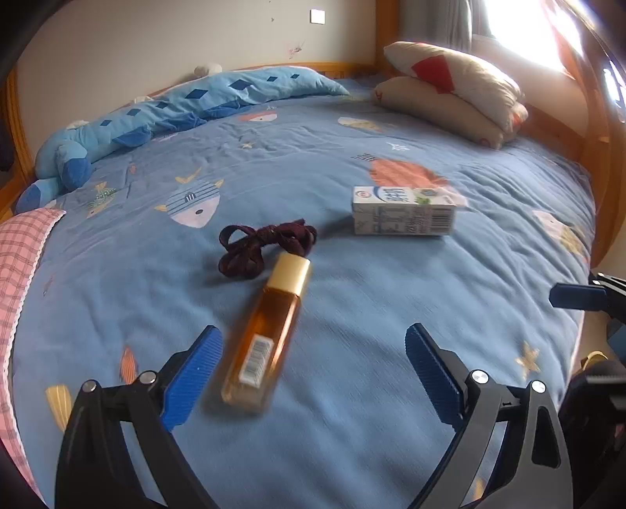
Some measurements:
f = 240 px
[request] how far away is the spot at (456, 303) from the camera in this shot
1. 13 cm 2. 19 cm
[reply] 2
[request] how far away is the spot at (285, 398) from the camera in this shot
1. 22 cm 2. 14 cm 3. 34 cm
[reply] 2
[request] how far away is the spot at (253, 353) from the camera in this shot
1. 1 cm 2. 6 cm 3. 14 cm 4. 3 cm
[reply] 3
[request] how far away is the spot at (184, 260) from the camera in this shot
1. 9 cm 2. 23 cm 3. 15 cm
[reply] 2
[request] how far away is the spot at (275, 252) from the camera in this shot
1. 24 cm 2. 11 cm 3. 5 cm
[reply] 1
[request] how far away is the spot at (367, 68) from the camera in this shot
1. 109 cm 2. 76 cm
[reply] 1
